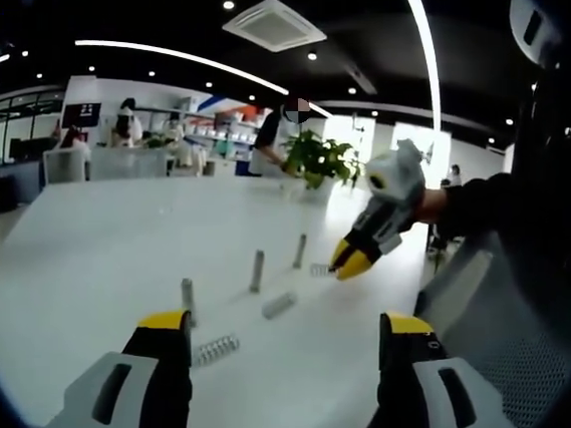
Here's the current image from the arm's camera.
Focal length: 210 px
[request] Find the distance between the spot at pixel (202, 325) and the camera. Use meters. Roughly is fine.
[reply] 0.19
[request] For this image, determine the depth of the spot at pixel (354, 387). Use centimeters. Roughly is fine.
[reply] 14
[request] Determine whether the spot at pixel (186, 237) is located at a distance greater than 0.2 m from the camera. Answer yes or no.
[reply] yes
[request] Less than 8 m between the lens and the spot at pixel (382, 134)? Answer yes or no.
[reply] yes
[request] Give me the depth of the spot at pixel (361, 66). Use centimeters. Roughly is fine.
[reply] 286
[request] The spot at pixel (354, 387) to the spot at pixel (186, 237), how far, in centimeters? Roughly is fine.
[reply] 39
